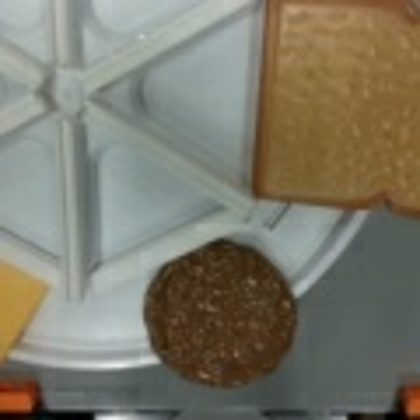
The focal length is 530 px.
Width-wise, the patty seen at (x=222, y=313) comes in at 7.2 cm.
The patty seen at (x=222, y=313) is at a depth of 25.2 cm.
